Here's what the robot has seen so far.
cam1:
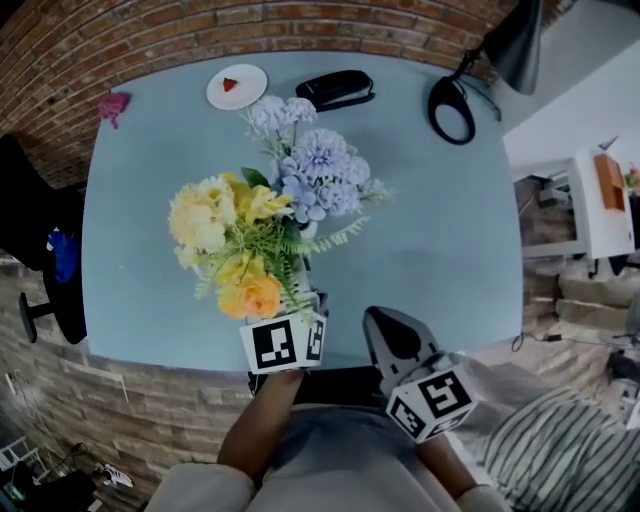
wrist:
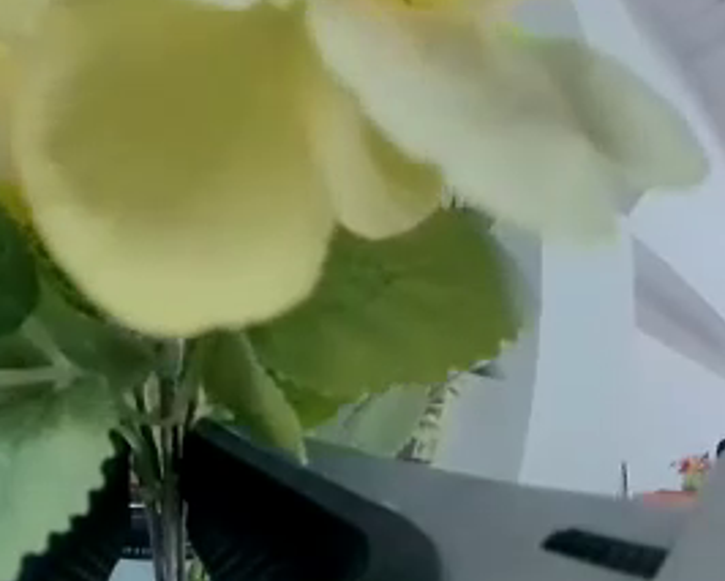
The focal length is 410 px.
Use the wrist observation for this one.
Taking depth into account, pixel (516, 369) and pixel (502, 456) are 150 millimeters apart.
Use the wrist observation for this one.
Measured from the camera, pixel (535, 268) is 822 millimeters away.
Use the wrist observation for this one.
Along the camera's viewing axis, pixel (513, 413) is 780 millimeters out.
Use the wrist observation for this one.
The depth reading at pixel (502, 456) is 765 millimeters.
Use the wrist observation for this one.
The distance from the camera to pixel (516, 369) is 805 millimeters.
